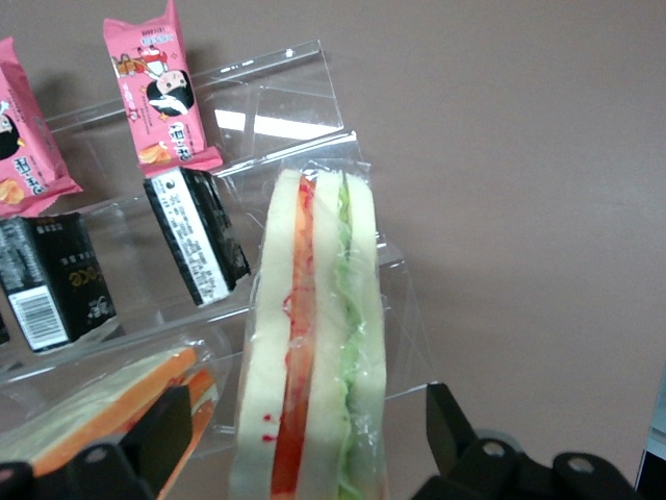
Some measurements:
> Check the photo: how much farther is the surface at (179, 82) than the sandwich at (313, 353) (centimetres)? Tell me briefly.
Looks like 13.6cm.
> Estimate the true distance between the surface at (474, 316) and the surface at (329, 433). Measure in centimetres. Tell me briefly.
About 28.0cm, straight-line.
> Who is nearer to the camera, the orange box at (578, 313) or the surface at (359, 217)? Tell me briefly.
I can't find the orange box in this picture.
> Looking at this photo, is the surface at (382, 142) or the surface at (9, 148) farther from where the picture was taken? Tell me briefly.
The surface at (382, 142) is the more distant one.
